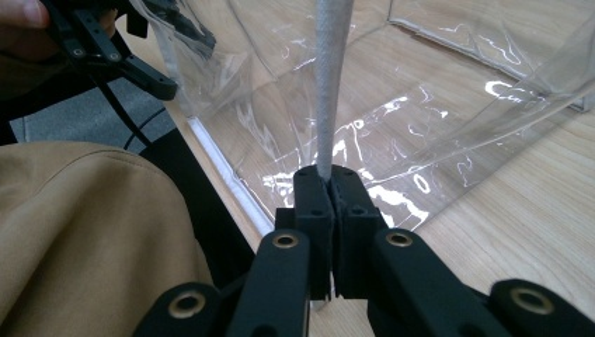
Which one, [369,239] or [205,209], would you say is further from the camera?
[205,209]

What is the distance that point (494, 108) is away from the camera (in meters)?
0.24

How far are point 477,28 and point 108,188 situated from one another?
358 millimetres

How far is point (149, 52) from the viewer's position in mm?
370

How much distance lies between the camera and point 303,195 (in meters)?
0.09

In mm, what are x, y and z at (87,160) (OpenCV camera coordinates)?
(-136, -5, 197)

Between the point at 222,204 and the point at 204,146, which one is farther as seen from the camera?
the point at 204,146

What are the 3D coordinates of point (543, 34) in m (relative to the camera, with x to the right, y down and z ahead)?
(0.233, -0.126, 0.286)

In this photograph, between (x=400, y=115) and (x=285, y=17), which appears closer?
(x=400, y=115)

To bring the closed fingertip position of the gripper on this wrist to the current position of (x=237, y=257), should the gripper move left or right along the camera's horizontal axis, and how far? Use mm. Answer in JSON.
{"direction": "left", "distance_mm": 49}

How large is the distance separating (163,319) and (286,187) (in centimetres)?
17.1

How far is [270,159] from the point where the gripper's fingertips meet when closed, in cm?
13.2

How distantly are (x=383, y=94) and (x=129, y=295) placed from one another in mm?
236

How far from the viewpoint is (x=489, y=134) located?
0.737 ft

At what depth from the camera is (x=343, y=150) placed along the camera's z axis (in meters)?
0.23

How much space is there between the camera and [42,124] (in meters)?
1.41

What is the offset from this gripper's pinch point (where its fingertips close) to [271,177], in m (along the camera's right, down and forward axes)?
(-0.028, 0.000, 0.117)

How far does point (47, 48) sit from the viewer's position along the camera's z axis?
10.77 inches

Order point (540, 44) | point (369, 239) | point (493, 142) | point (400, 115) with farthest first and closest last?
point (540, 44) > point (400, 115) > point (493, 142) > point (369, 239)

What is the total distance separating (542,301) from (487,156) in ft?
0.61

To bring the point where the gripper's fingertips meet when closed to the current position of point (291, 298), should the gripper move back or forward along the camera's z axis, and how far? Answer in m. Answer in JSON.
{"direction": "back", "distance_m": 0.059}

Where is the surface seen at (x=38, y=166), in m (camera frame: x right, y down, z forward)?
(-0.166, -0.001, 0.194)

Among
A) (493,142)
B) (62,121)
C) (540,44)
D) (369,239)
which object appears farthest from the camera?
(62,121)

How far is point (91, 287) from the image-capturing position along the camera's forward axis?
151 mm

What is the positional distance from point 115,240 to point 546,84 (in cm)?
33.4

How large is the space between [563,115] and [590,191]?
0.07 meters

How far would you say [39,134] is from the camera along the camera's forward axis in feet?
4.46
